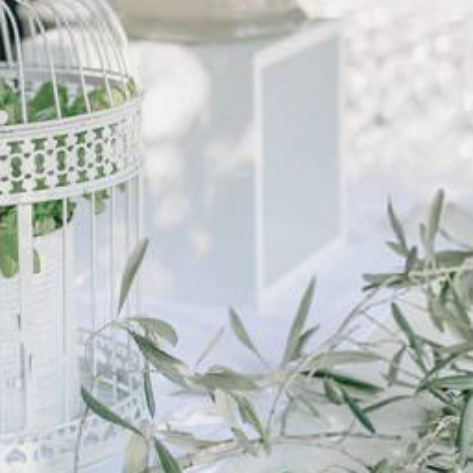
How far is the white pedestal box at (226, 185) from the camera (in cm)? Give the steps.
Opposite edges: (242, 41), (242, 315)
Real span ≈ 24.2 cm
Span in pixels = 315 − 41 = 274 px
Focal length ≈ 1800 px
Distance = focal length × real span / span in pixels = 1800 × 24.2 / 274 = 159.0 cm
